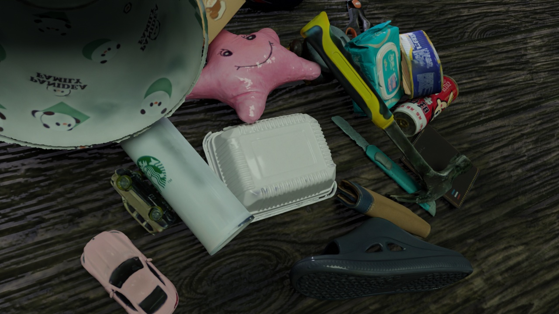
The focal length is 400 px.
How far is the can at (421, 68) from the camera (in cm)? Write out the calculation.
Edges: (414, 31), (426, 96)
Real size across the line of sight ≈ 10.9 cm
Size in pixels = √((426 - 414)² + (96 - 31)²) = 66 px
Depth = focal length · real size / size in pixels = 400 · 10.9 / 66 = 66.1 cm
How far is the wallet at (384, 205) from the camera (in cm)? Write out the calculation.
Edges: (337, 188), (430, 231)
Real size across the line of sight ≈ 14.3 cm
Size in pixels = √((430 - 337)² + (231 - 188)²) = 102 px
Depth = focal length · real size / size in pixels = 400 · 14.3 / 102 = 56.1 cm
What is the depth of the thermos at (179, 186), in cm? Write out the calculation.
Edges: (145, 130), (234, 237)
Real size across the line of sight ≈ 16.7 cm
Size in pixels = √((234 - 145)² + (237 - 130)²) = 139 px
Depth = focal length · real size / size in pixels = 400 · 16.7 / 139 = 48.1 cm
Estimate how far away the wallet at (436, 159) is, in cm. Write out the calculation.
Edges: (412, 139), (471, 188)
Real size across the line of sight ≈ 12.7 cm
Size in pixels = √((471 - 412)² + (188 - 139)²) = 77 px
Depth = focal length · real size / size in pixels = 400 · 12.7 / 77 = 66.0 cm
